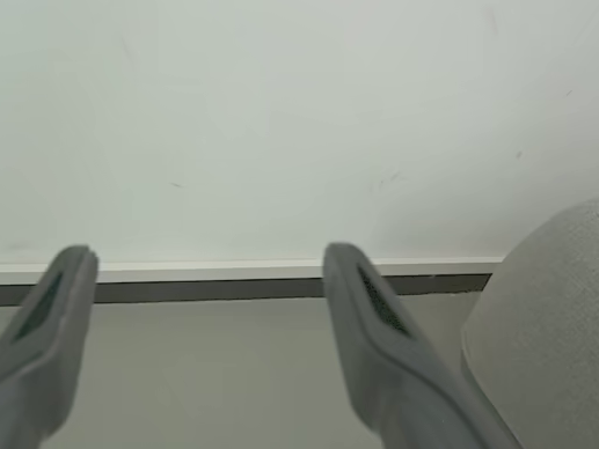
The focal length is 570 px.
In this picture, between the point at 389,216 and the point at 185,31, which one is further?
the point at 389,216

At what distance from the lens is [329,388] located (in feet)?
2.463

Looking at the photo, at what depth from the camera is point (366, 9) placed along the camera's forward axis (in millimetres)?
648

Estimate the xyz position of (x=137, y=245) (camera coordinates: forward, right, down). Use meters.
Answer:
(0.731, -0.215, 0.029)

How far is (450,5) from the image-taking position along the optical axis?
67.8cm

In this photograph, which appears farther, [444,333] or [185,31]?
[444,333]

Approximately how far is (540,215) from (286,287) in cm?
40.9

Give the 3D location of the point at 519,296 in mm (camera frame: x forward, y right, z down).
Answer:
(626, 222, 74)

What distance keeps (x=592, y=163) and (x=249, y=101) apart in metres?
0.545

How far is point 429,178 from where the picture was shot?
82.4 centimetres

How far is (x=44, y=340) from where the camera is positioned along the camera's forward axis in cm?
8.0

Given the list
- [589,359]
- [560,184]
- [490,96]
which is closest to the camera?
[589,359]

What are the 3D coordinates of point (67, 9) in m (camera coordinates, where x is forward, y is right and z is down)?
(0.537, -0.232, -0.219)

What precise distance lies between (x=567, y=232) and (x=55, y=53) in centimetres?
54.8

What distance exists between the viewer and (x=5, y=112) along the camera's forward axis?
572 millimetres

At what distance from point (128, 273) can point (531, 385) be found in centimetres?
48.6

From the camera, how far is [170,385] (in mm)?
687

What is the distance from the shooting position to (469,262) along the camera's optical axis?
0.947 meters

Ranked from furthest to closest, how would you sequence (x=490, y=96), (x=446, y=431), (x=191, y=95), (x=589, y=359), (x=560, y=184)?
1. (x=560, y=184)
2. (x=490, y=96)
3. (x=191, y=95)
4. (x=589, y=359)
5. (x=446, y=431)

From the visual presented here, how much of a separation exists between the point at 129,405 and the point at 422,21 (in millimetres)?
564

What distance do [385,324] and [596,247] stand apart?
0.545 m

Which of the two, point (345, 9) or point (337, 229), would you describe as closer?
point (345, 9)

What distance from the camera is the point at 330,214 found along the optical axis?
2.645ft
